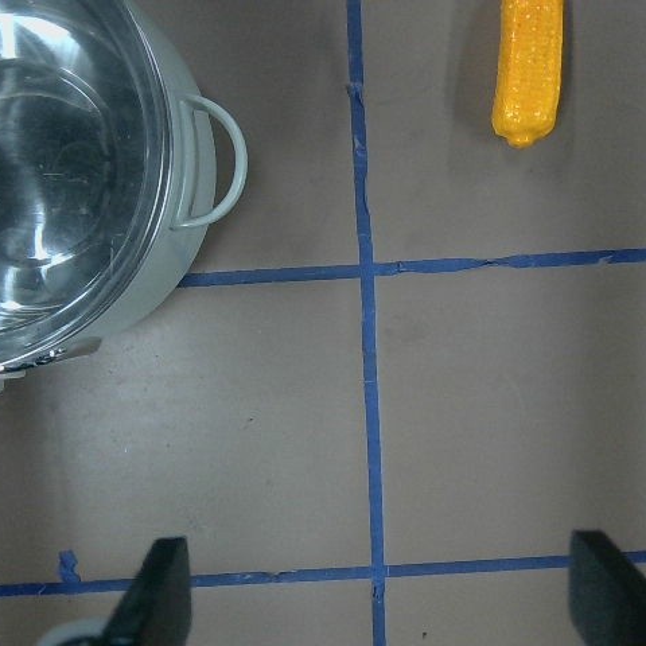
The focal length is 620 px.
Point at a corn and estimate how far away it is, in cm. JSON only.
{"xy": [533, 23], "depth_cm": 40.7}
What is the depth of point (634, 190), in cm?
45.4
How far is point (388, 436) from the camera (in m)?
0.475
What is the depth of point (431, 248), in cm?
45.8
